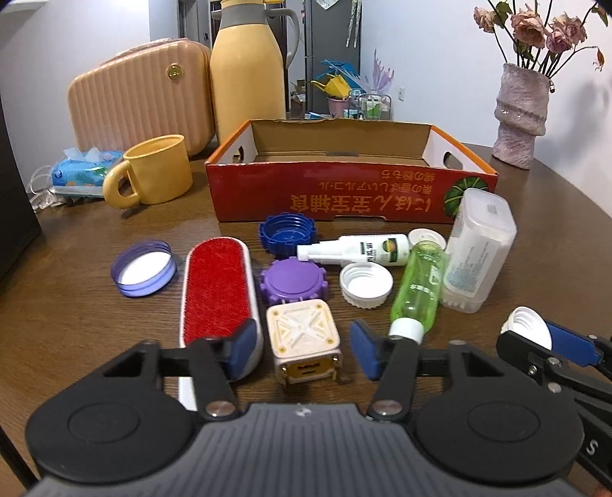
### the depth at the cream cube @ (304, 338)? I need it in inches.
The camera is 6.3 inches from the cream cube @ (304, 338).

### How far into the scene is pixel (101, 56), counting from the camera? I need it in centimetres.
Roughly 169.9 centimetres.

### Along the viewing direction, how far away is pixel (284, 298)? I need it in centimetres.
Around 20.8 centimetres.

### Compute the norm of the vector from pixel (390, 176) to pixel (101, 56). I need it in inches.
About 121.9 inches.

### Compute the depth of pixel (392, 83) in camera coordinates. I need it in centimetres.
Approximately 173.5 centimetres.

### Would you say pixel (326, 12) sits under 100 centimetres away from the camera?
no

